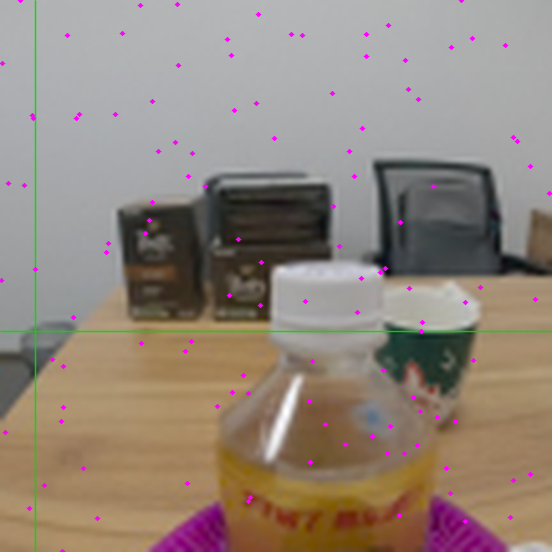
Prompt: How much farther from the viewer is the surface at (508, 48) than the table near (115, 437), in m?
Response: 1.15 metres

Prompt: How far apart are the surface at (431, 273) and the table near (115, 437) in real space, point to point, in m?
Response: 1.06 metres

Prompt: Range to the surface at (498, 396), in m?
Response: 0.37 metres

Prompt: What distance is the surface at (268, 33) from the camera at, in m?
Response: 1.49 metres

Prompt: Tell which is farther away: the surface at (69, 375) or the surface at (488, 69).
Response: the surface at (488, 69)

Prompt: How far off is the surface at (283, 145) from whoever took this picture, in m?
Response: 1.62 metres

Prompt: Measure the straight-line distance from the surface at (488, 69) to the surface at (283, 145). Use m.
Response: 0.89 metres

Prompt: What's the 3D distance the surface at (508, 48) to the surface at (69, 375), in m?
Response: 1.89 metres

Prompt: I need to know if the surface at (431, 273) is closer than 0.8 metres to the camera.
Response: no

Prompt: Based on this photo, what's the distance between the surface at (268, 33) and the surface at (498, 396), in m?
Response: 1.53 metres

